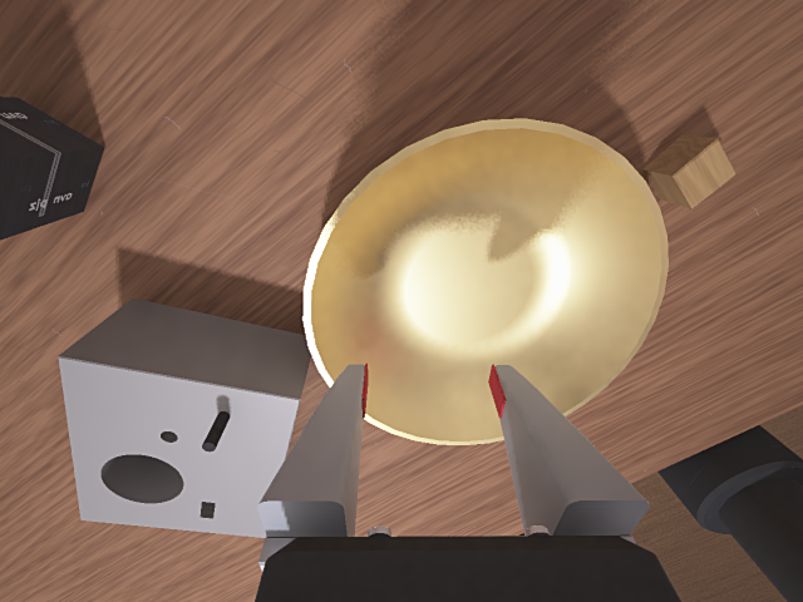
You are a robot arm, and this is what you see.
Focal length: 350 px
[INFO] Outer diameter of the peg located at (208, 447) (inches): 0.2
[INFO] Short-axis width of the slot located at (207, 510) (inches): 0.3
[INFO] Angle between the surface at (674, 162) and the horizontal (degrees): 90
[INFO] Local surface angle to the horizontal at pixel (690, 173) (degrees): 1
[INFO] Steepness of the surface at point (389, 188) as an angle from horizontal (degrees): 51
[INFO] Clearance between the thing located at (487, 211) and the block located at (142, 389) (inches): 0.3
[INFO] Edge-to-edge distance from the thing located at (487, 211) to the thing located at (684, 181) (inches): 0.9
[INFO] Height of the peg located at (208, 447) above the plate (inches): 0.7
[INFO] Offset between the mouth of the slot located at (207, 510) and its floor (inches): 0.3
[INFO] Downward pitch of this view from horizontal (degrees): 62
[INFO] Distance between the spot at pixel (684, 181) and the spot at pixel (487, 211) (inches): 3.2
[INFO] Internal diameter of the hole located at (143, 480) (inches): 1.4
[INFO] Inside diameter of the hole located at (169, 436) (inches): 0.3
